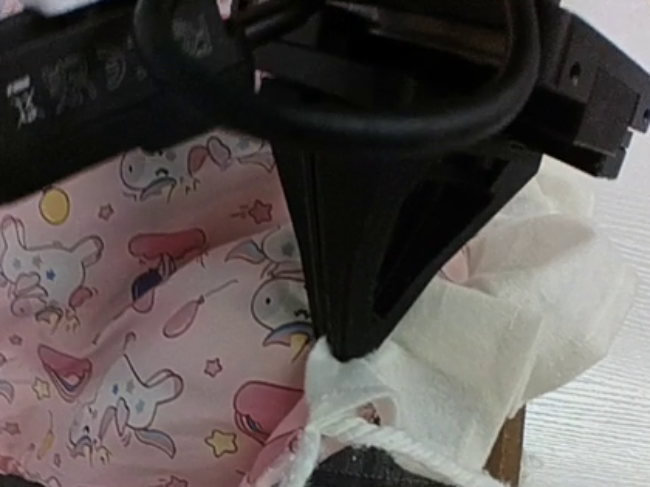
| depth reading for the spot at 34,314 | 21.0 centimetres. |
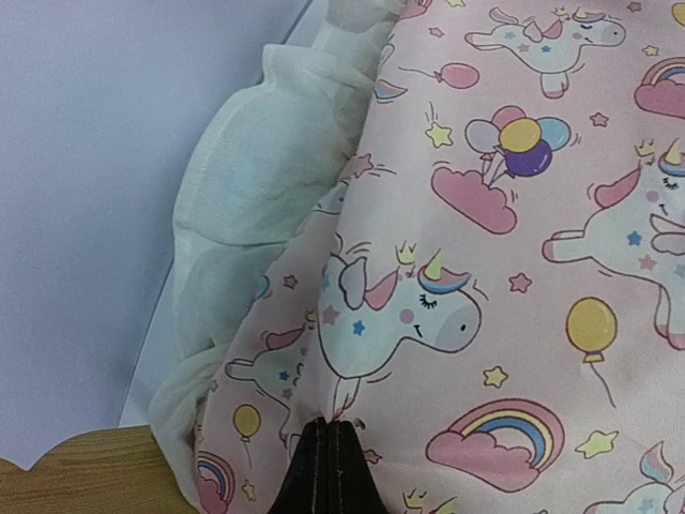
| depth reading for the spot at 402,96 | 13.1 centimetres. |
